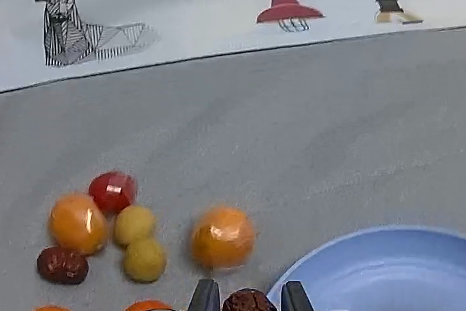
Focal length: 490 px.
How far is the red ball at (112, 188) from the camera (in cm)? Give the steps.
Physical size ≈ 2.9 cm
Opposite edges: (101, 173), (126, 207)
Size in the image = √((126 - 101)² + (207 - 173)²) = 42 px
Depth = focal length · physical size / size in the image = 490 · 2.9 / 42 = 33.8 cm
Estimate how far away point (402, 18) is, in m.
0.571
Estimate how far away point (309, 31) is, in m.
0.534
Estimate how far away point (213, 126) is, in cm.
41.0
